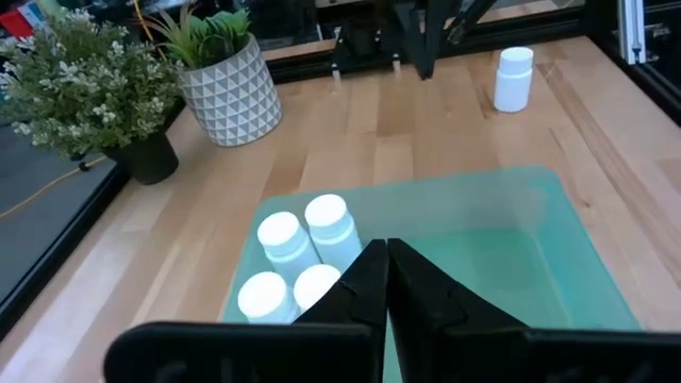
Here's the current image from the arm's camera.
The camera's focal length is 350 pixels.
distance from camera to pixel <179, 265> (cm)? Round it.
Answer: 38 cm
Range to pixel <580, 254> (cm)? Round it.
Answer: 24 cm
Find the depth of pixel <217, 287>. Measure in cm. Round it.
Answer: 35 cm
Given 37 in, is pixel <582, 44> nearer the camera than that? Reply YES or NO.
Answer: YES
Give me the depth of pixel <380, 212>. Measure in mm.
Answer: 325 mm
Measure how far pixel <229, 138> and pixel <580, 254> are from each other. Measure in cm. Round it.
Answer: 46 cm
